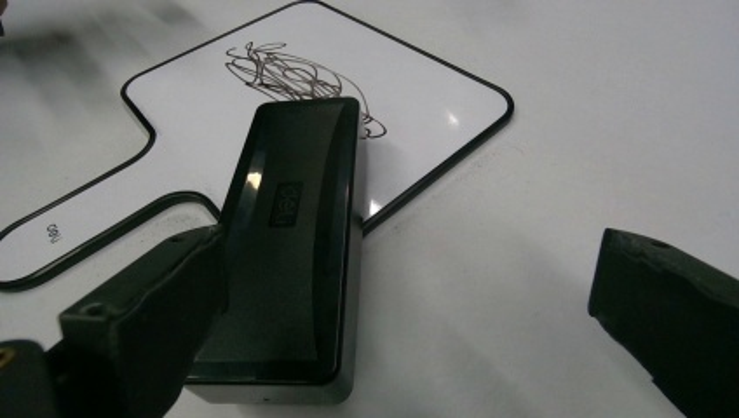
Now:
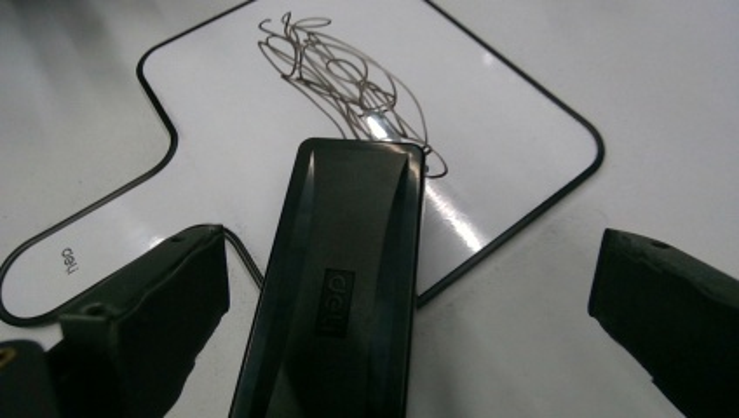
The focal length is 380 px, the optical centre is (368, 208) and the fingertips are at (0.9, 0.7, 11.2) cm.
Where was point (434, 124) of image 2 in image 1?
[374, 102]
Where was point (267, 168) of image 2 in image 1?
[232, 147]
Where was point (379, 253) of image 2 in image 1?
[322, 167]
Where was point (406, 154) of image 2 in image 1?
[344, 102]
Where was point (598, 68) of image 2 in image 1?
[504, 54]
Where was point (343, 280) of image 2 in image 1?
[293, 189]
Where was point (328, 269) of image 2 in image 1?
[280, 183]
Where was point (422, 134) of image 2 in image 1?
[364, 110]
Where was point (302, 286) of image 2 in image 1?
[258, 196]
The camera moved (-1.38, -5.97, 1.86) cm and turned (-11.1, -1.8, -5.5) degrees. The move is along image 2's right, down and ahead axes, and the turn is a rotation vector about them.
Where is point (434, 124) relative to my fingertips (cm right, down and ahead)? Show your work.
Same point in image 1: (374, 102)
Lens distortion: small
Without the rotation = (374, 102) rotated by (11.1, 1.8, 5.5) degrees = (402, 19)
Parallax in y = 19 − 124 = -105 px
Pixels from centre = 19 − 208 = -189 px
Depth = (focal length × move down − pixels from centre × move ahead) ÷ parallax = (380 × (-5.97) − (-189) × 1.86) ÷ (-105) = (-2268.6 − (-351.54)) ÷ (-105) = -1917.06 ÷ (-105) = 18.3 cm
Right of the camera = (x − centre x) × depth ÷ focal length = (434 − 368) × 18.3 ÷ 380 = 3.2 cm
Down from the camera = (y − centre y) × depth ÷ focal length = (124 − 208) × 18.3 ÷ 380 = -4.0 cm
From the fingertips = (right, down, depth) − fingertips = (3.2, -4.0, 18.3) − (0.9, 0.7, 11.2) = (2.3, -4.7, 7.1) cm
Would closing now pinch that exact spot? no
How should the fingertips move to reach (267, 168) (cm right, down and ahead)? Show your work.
Same point in image 1: (232, 147)
Lens distortion: small
Without the rotation = (232, 147) rotated by (11.1, 1.8, 5.5) degrees = (249, 56)
Parallax in y = 56 − 168 = -112 px
Pixels from centre = 56 − 208 = -152 px
Depth = (focal length × move down − pixels from centre × move ahead) ÷ parallax = (380 × (-5.97) − (-152) × 1.86) ÷ (-112) = (-2268.6 − (-282.72)) ÷ (-112) = -1985.88 ÷ (-112) = 17.7 cm
Right of the camera = (x − centre x) × depth ÷ focal length = (267 − 368) × 17.7 ÷ 380 = -4.7 cm
Down from the camera = (y − centre y) × depth ÷ focal length = (168 − 208) × 17.7 ÷ 380 = -1.9 cm
From the fingertips = (right, down, depth) − fingertips = (-4.7, -1.9, 17.7) − (0.9, 0.7, 11.2) = (-5.6, -2.6, 6.5) cm
Would closing now pinch that exact spot? no
